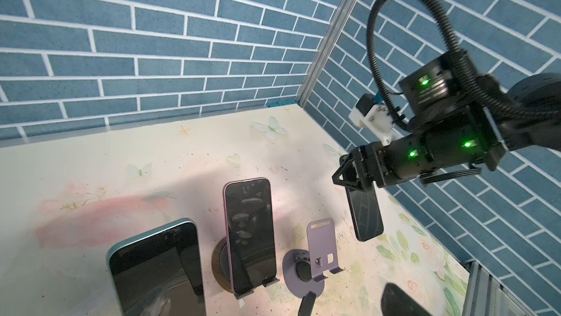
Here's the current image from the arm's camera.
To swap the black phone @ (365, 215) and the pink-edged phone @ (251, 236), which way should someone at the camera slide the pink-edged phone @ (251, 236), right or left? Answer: right
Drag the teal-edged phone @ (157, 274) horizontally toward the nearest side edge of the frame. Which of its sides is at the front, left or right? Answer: left
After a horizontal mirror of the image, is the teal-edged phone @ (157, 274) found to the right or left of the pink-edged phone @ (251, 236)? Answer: right
